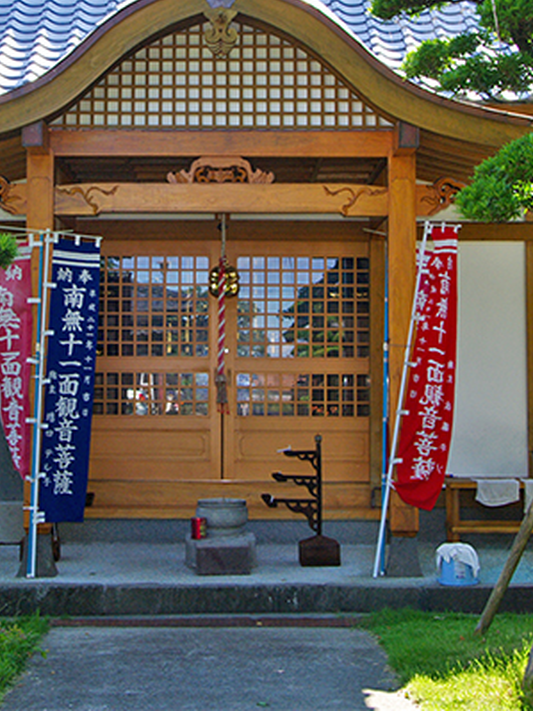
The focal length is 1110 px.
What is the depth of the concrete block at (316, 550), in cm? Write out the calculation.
Endpoints: (297, 550), (340, 550)
Physical span: about 35.5 cm
Span in the image = 340 - 297 = 43 px
Distance = focal length * physical span / span in the image = 1110 * 35.5 / 43 = 916.4 cm
